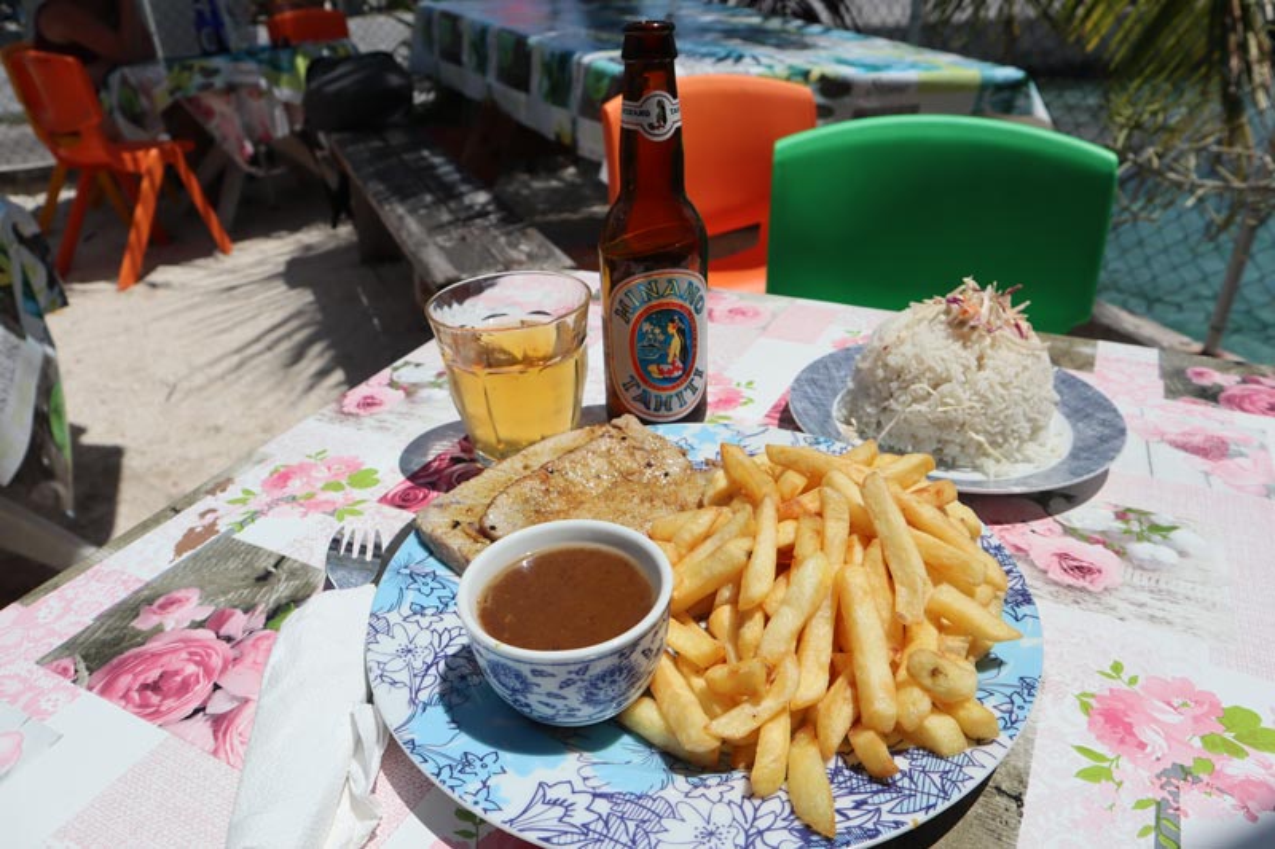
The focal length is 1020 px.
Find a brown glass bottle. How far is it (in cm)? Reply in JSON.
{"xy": [652, 250], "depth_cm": 59.1}
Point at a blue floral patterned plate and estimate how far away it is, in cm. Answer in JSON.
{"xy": [620, 760], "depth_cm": 38.9}
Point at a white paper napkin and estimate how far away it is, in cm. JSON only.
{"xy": [313, 735], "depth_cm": 38.3}
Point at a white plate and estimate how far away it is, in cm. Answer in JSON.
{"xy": [1068, 426], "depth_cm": 57.7}
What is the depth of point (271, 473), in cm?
59.2
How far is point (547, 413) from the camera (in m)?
0.580
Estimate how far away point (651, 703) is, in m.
0.399
